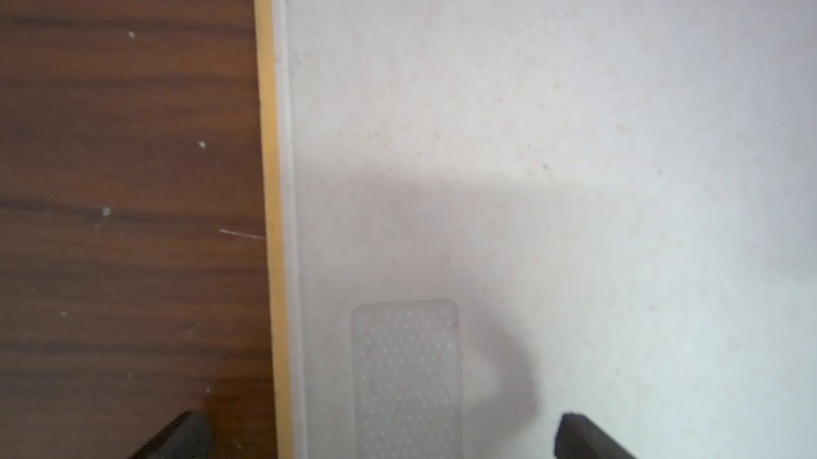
[request] How far would the fingers have to move in a straight line to touch the cutting board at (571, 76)?
A. 45 cm
B. 5 cm
C. 10 cm
D. 22 cm
[reply] C.
